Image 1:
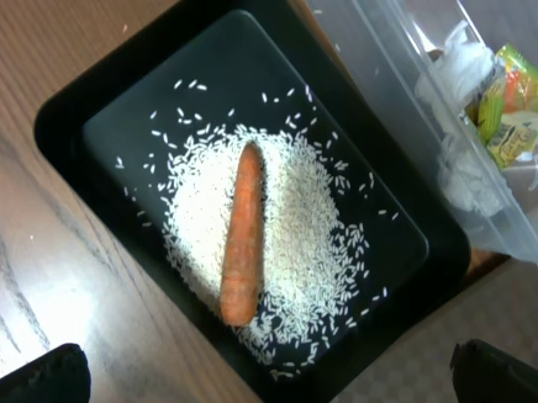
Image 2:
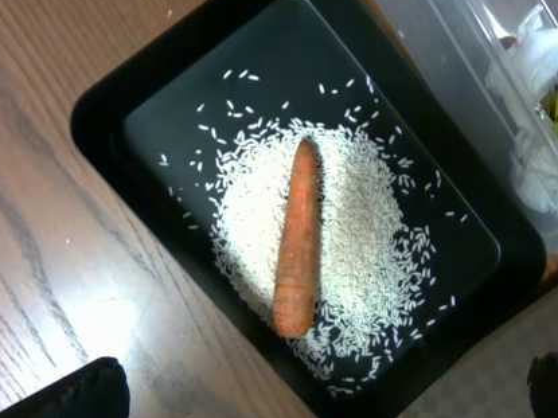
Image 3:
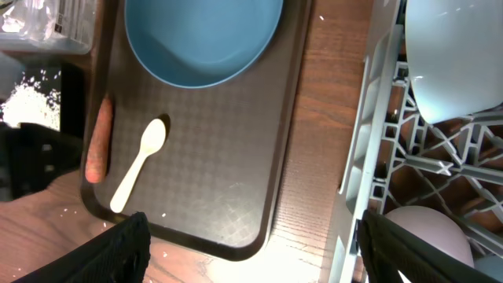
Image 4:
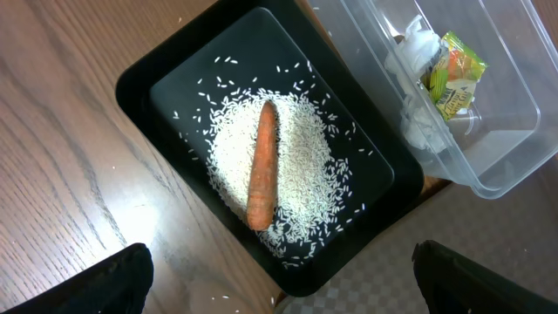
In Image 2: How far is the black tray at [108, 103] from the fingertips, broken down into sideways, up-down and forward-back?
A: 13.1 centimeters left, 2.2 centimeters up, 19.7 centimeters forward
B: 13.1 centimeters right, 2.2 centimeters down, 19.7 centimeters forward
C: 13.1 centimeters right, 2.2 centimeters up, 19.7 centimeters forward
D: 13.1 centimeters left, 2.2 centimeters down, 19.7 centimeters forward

A

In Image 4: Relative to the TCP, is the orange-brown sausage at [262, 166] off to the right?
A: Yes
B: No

B

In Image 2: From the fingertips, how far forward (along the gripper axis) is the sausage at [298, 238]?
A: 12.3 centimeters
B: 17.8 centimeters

B

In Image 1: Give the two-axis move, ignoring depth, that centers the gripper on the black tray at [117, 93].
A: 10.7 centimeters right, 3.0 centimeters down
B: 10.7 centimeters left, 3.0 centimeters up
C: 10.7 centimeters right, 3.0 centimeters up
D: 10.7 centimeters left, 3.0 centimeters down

B

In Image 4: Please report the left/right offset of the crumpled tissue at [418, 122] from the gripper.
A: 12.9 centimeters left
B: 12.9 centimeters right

B

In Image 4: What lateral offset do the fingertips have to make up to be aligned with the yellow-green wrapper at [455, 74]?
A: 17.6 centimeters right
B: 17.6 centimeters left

A

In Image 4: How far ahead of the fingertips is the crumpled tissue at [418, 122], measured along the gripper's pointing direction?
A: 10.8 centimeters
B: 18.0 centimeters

B

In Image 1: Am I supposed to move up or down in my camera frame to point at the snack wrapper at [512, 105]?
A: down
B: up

B

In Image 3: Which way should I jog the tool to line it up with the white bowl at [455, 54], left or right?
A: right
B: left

A

